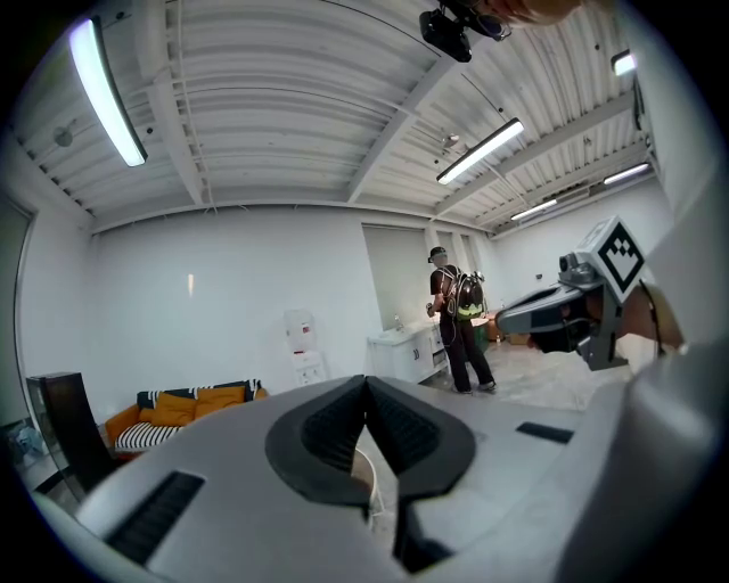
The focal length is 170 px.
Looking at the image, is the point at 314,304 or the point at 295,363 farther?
the point at 314,304

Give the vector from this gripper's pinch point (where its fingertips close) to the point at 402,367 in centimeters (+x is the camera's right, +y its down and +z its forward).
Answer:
(44.5, 86.5, 185.2)

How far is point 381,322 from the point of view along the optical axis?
2.510m

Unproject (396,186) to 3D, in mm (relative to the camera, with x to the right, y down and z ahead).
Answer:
(511, -1705, 2496)

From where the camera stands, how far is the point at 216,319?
159.6cm

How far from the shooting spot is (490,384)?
165.2cm

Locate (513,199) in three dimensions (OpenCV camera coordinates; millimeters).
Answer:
(3665, -2284, 3181)

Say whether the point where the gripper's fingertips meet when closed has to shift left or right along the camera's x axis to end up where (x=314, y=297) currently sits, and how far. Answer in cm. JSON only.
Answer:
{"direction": "left", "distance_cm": 65.2}

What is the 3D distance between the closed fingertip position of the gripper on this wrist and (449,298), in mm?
1972

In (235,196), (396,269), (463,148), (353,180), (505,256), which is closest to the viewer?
(463,148)

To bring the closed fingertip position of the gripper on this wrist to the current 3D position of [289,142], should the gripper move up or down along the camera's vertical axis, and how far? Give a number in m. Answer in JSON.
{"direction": "up", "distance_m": 1.608}

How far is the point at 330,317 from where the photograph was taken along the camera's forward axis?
2200 mm

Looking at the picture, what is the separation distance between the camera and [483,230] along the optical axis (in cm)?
474.9

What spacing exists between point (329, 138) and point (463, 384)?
10.318 ft

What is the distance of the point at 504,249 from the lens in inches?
181.31

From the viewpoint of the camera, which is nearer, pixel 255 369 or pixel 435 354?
pixel 255 369

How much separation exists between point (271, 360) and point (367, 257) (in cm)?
191.8

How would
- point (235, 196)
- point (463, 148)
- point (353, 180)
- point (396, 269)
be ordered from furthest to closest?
point (396, 269) > point (353, 180) > point (235, 196) > point (463, 148)

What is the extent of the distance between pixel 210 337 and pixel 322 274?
1.580 meters

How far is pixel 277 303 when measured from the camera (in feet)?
6.359

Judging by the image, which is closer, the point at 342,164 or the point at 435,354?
the point at 342,164

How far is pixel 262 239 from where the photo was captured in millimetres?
1970

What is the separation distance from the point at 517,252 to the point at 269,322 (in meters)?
6.506

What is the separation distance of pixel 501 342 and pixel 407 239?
112.43 inches

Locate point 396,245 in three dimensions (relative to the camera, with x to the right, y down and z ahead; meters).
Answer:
(0.587, -0.860, 3.095)

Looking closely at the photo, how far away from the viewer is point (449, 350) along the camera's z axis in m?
1.841

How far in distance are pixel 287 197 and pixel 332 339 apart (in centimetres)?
196.7
